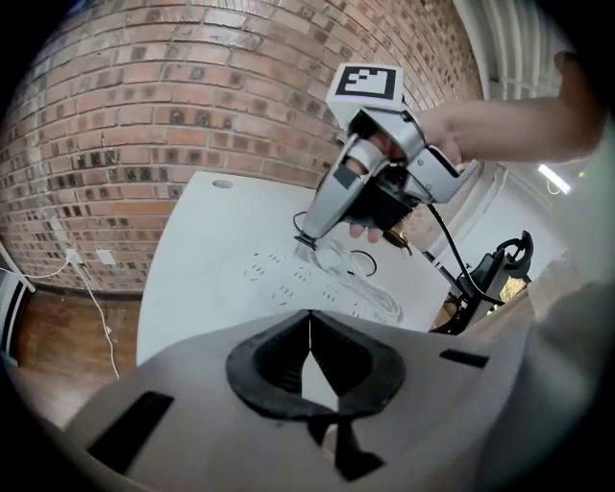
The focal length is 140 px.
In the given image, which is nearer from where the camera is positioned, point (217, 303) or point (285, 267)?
point (217, 303)

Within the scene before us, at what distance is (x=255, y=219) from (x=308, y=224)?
0.626 feet

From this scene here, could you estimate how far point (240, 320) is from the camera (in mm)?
136

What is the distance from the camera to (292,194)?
0.472 meters

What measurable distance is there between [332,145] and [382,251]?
0.441 metres

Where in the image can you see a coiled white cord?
(370,291)

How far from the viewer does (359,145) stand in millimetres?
105

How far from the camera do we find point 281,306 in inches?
5.87

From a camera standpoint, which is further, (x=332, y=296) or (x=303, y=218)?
(x=303, y=218)

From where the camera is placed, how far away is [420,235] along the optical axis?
6.052ft

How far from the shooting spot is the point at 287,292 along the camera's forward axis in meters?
0.161

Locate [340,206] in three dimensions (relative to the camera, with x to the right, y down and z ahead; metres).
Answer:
(0.028, -0.032, 0.123)

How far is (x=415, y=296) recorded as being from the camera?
288 mm

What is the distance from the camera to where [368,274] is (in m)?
0.287

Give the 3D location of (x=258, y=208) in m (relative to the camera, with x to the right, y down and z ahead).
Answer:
(-0.119, -0.083, 0.329)

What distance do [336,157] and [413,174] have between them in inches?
21.29

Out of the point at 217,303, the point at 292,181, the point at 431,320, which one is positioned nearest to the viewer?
the point at 217,303

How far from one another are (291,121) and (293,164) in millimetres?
153
